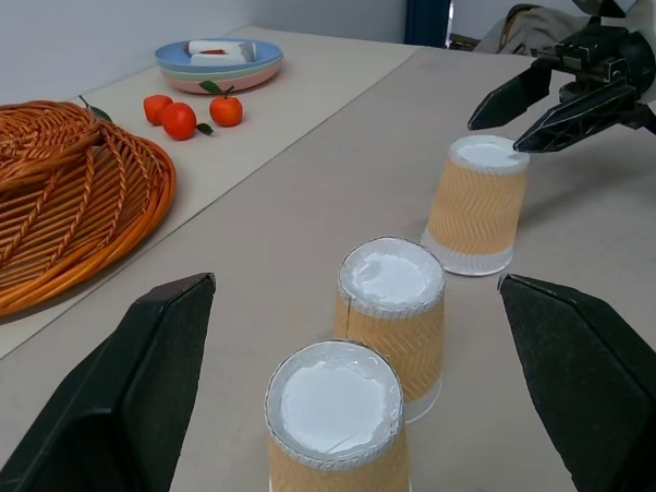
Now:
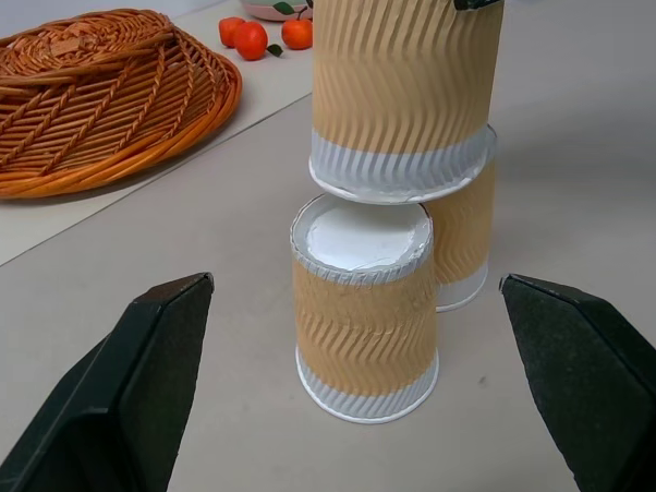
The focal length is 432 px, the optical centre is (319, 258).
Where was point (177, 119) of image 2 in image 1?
[112, 225]
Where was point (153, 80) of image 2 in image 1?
[83, 186]
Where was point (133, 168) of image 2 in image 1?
[68, 284]
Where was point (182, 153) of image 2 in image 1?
[120, 256]
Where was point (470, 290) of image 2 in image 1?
[431, 399]
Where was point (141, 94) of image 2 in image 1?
[71, 203]
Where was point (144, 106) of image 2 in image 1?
[75, 216]
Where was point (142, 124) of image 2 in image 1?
[74, 235]
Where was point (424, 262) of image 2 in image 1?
[399, 424]
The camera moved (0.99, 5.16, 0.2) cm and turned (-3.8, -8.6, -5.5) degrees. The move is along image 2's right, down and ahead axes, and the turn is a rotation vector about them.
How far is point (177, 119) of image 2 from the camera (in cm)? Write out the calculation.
Same point in image 1: (112, 225)
Lens distortion: small
Without the rotation = (112, 225) rotated by (3.8, 8.6, 5.5) degrees = (191, 183)
Shift in y = 183 − 119 = 64 px
Pixels from centre = 183 − 258 = -75 px
Depth = (focal length × move down − pixels from centre × move ahead) / shift = (432 × 5.16 − (-75) × 0.2) / 64 = (2229.12 − (-15)) / 64 = 2244.12 / 64 = 35.1 cm
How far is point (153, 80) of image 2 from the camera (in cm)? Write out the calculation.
Same point in image 1: (83, 186)
Lens distortion: small
Without the rotation = (83, 186) rotated by (3.8, 8.6, 5.5) degrees = (167, 144)
Shift in y = 144 − 80 = 64 px
Pixels from centre = 144 − 258 = -114 px
Depth = (focal length × move down − pixels from centre × move ahead) / shift = (432 × 5.16 − (-114) × 0.2) / 64 = (2229.12 − (-22.8)) / 64 = 2251.92 / 64 = 35.2 cm
